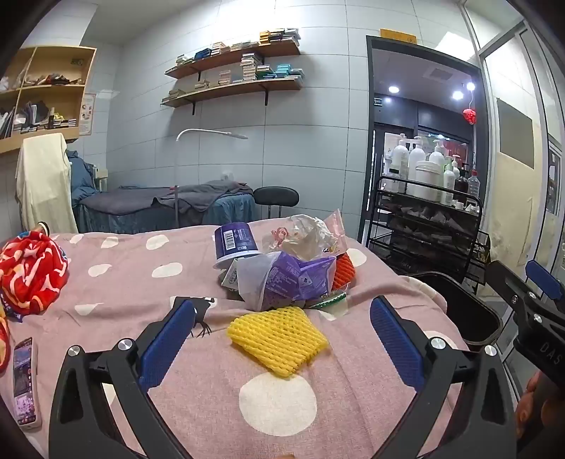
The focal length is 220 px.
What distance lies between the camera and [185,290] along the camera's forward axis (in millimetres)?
330

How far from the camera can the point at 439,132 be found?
10.862 ft

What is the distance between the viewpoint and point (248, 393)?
0.510 feet

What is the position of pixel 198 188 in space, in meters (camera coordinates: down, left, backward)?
(-0.267, 0.458, -1.094)

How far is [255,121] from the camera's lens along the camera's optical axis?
1.441m

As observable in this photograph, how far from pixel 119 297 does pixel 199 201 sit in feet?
2.550

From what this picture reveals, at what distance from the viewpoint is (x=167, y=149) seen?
67.91 inches

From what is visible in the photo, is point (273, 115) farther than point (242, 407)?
Yes

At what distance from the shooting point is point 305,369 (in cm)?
18.1

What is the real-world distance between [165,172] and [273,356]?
6.893 feet

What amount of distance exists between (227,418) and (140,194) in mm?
1743

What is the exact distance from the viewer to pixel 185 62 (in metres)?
1.218

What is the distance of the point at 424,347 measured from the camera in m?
0.063

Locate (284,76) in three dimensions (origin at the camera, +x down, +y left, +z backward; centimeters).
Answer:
(-105.2, -0.3, -113.2)

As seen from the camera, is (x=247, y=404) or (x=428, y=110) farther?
(x=428, y=110)

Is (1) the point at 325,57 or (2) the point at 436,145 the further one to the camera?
(1) the point at 325,57

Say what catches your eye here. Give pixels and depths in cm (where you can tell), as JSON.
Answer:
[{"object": "pink dotted blanket", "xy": [198, 381], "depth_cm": 16.4}, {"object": "purple wrapper", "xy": [300, 279], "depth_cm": 29.3}, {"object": "orange foam net", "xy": [343, 270]}, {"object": "bin", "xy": [463, 311], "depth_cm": 41.0}, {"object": "yellow foam net", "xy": [277, 341]}, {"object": "phone", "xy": [25, 381]}]

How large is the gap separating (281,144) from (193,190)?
724 millimetres
